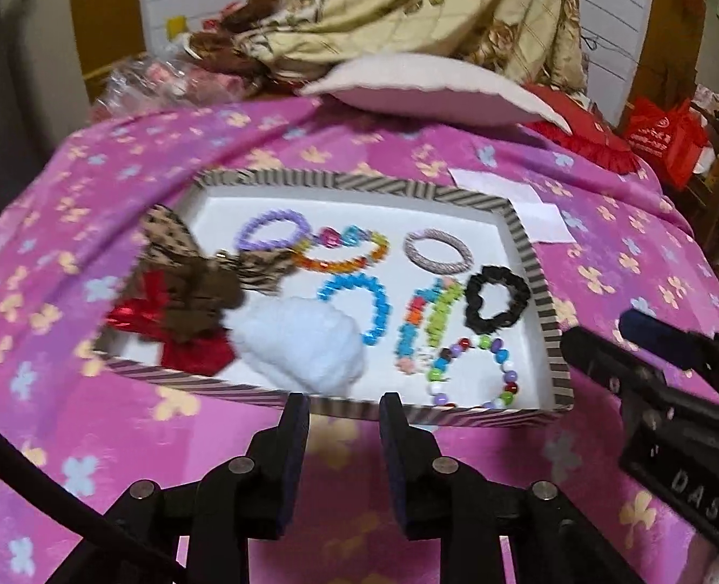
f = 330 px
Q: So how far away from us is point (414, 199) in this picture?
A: Looks like 33.1 cm.
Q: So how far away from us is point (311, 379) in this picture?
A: Looks like 17.7 cm.
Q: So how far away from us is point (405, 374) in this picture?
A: Looks like 22.1 cm.
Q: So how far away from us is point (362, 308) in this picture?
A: Looks like 25.5 cm.
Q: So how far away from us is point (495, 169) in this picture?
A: Looks like 44.0 cm.
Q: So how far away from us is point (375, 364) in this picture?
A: Looks like 22.6 cm.
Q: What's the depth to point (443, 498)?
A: 6.8 cm.
